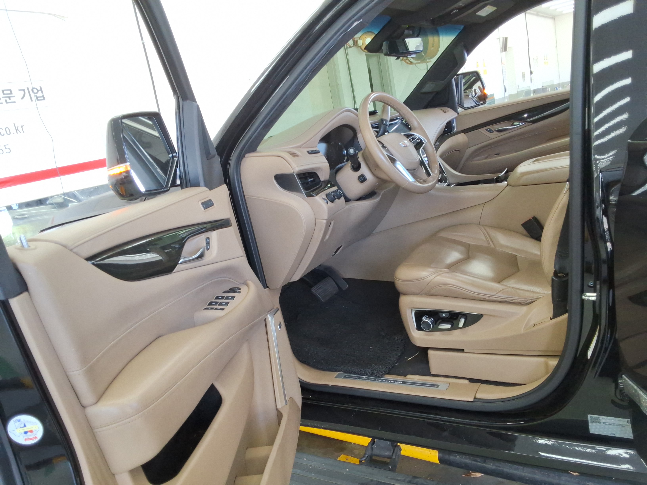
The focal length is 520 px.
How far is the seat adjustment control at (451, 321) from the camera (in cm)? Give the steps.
Edge pixels: (412, 314), (480, 318)
Physical size ≈ 20.2 cm
Apparent size = √((480 - 412)² + (318 - 314)²) = 68 px
Depth = focal length × physical size / apparent size = 520 × 20.2 / 68 = 154.5 cm
